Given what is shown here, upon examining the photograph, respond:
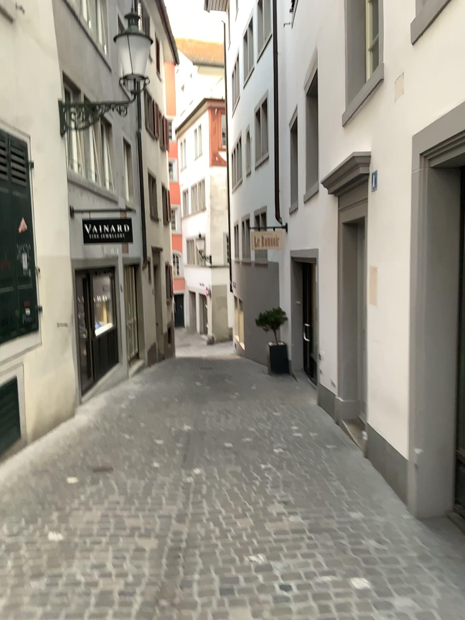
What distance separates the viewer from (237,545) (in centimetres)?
312

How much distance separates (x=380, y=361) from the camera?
4.31 m

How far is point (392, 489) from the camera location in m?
3.90

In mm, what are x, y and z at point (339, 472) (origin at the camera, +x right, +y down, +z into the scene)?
(889, 1382, 4363)

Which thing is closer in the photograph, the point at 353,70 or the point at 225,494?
the point at 225,494

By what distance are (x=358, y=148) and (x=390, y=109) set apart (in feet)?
2.97

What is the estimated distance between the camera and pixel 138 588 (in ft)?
8.72

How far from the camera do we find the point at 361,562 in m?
2.85

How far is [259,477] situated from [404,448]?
130cm

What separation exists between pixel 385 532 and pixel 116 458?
105 inches

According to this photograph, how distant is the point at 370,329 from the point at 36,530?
303 cm

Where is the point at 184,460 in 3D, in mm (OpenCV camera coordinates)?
(-464, 1426, 4863)

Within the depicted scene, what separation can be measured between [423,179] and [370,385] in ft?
6.70

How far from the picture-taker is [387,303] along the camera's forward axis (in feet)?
13.3

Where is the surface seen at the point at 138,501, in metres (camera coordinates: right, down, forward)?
(-0.71, 1.43, 3.85)

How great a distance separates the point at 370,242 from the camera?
4.46 m

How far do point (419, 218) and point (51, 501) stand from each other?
3257 mm

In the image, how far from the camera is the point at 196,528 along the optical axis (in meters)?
3.38

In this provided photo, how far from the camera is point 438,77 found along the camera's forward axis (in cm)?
284
